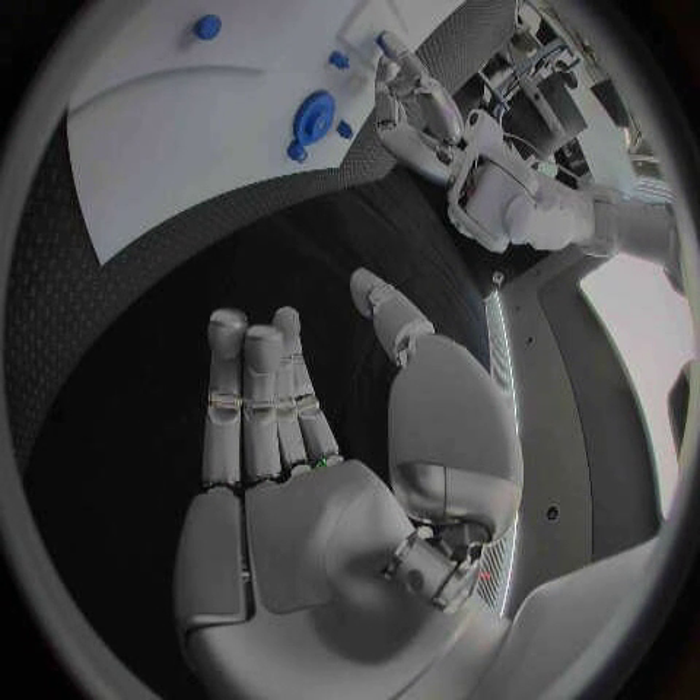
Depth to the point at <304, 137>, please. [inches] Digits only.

7.0

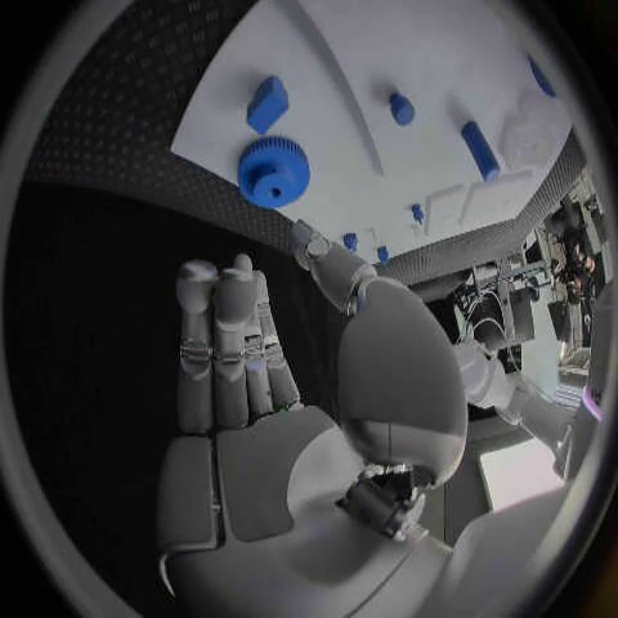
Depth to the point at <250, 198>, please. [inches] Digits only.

5.3

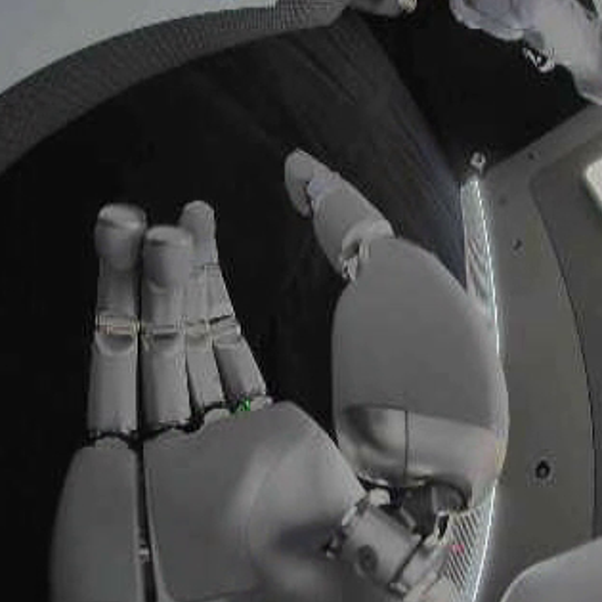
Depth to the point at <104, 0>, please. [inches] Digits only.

3.6

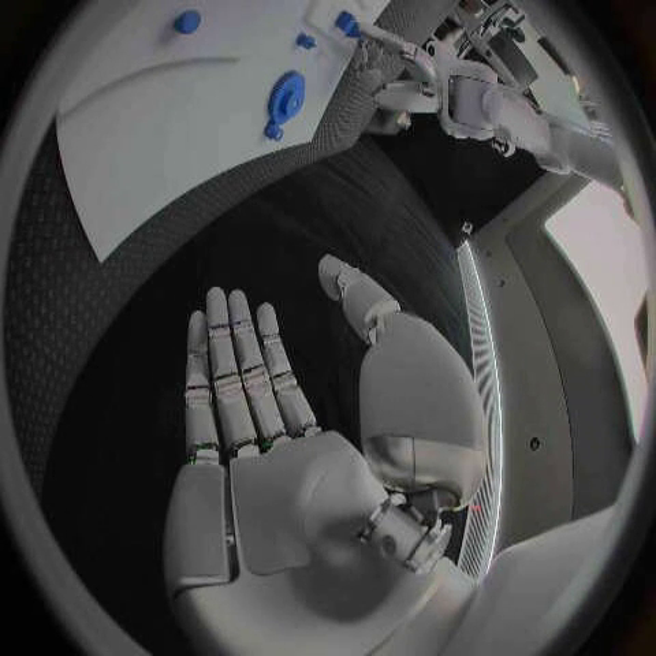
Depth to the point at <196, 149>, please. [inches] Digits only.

4.7

